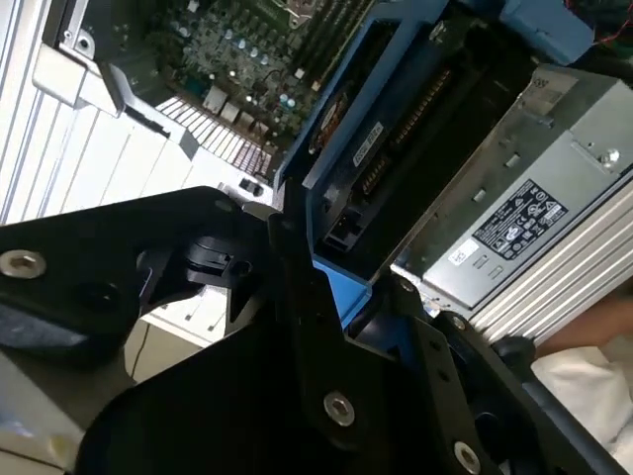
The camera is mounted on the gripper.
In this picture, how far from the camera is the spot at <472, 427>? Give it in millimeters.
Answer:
74 millimeters.
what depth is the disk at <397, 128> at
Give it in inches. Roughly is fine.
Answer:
4 inches.
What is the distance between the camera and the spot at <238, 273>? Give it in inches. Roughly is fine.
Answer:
4 inches.
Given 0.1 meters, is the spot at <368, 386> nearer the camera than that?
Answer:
Yes.
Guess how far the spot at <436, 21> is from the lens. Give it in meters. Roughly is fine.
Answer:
0.12 meters.
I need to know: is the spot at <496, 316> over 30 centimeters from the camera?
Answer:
Yes.
